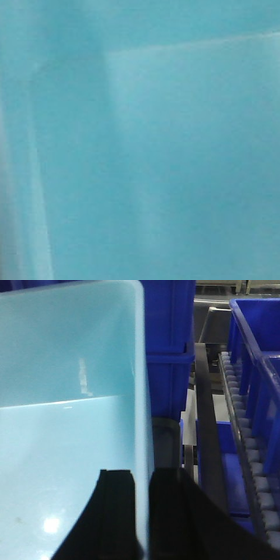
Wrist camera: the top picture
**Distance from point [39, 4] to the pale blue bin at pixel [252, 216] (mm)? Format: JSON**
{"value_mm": 107}

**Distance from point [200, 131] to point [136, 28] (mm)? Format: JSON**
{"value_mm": 47}

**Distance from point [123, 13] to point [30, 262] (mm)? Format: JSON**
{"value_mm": 99}

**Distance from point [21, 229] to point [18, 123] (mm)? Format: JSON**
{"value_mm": 44}

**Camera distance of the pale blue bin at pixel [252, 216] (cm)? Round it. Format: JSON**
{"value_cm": 21}

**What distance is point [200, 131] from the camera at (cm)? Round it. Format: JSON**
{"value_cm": 22}

